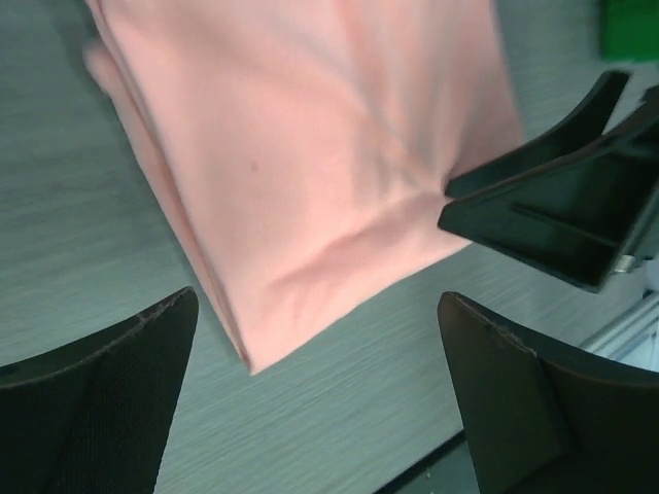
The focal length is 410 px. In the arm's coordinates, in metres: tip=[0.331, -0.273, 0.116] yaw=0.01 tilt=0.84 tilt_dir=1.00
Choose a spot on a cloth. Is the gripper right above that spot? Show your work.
Cloth: at (301, 131)
Going straight down, the gripper lands at: (243, 256)
Error right in the image ≈ 0.036 m
Error up in the image ≈ 0.067 m
Image right, in the arm's axes = (cos(yaw), sin(yaw)) = (cos(0.01), sin(0.01)) = (1.000, 0.010)
Image up, in the arm's axes = (-sin(yaw), cos(yaw)) = (-0.010, 1.000)
Move = error right * image right + error up * image up = 0.036 * (1.000, 0.010) + 0.067 * (-0.010, 1.000) = (0.035, 0.067) m
Target = tip + move = (0.331, -0.273) + (0.035, 0.067) = (0.366, -0.206) m
Distance to move = sqrt(0.035^2 + 0.067^2) = 0.076 m
Lined up (within 0.02 m)? 0.076 >= 0.02, so no
